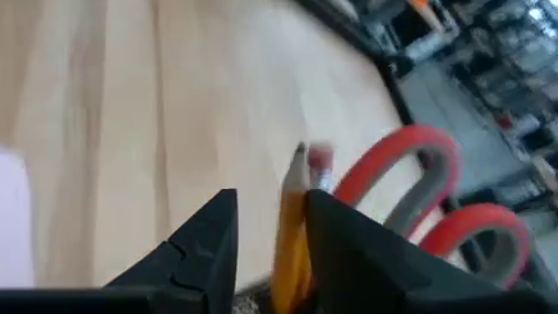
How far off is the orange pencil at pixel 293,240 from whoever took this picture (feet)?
0.4 ft.
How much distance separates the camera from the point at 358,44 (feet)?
2.4 ft.
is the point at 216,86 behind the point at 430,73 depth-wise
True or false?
False.
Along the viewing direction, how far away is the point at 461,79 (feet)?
12.1 ft.
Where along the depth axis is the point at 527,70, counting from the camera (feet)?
11.3 ft.
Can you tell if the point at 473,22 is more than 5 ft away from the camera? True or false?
True.
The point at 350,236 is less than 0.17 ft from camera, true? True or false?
False.
